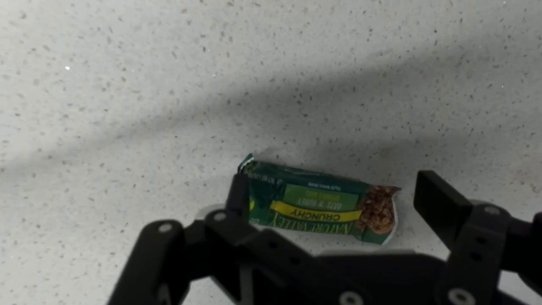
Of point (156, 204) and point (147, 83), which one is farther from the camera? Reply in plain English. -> It would be point (156, 204).
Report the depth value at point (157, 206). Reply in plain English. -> 21.4 centimeters, roughly.
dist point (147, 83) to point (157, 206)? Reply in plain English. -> It comes to 8.4 centimeters.
